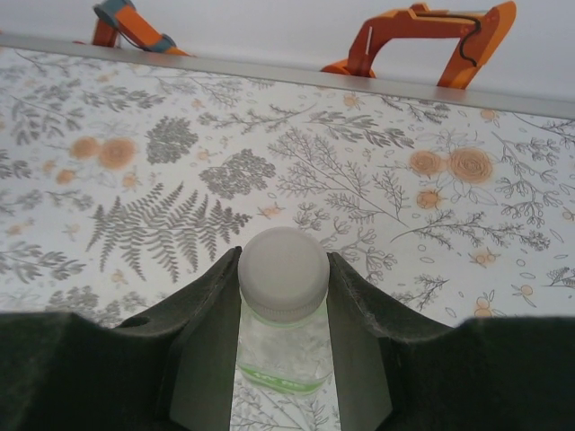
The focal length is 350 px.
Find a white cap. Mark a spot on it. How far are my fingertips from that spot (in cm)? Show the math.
Where the fingertips would meet: pixel (285, 259), depth ~ 14.9 cm
White cap: pixel (282, 265), depth ~ 11.9 cm
Forward = object depth - fingertip depth = 11.9 - 14.9 = -3.0 cm
Right of the fingertips ~ -0.1 cm
Down from the fingertips ~ -0.2 cm
Distance = sqrt(forward**2 + right**2 + down**2) = sqrt((-3.0)**2 + (-0.1)**2 + (-0.2)**2) = 3.0 cm
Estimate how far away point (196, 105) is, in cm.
39.6
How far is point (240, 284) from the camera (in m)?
0.122
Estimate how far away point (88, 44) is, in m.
0.490
